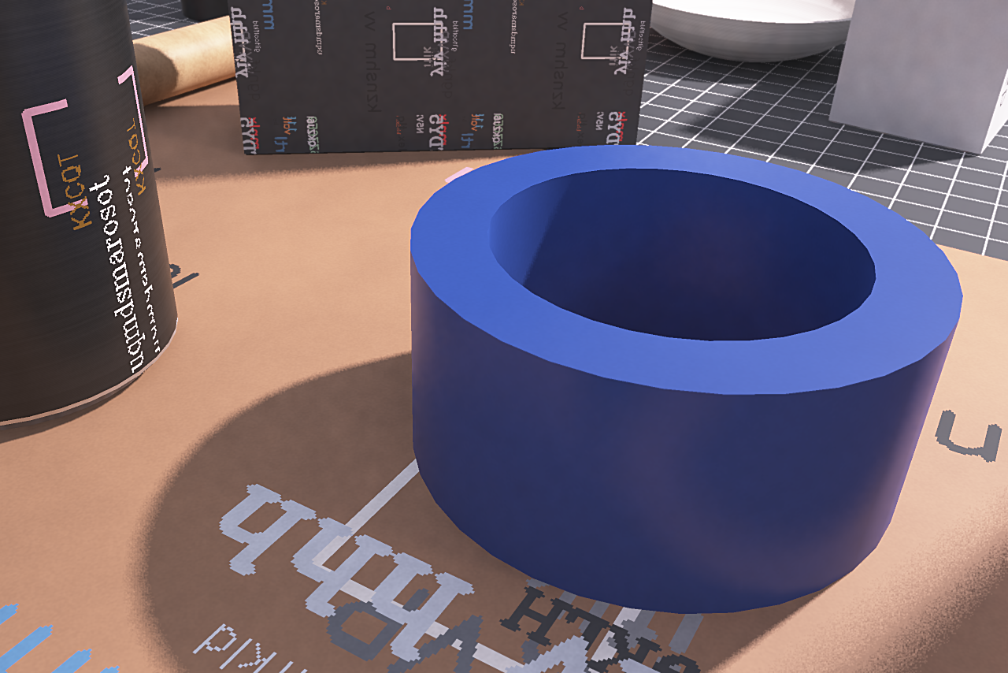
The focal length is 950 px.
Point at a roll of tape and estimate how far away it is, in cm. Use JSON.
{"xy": [664, 421], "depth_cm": 14.9}
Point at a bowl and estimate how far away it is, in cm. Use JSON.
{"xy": [752, 32], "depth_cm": 44.2}
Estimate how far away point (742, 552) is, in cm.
16.3
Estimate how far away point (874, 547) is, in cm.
18.6
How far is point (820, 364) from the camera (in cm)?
15.3
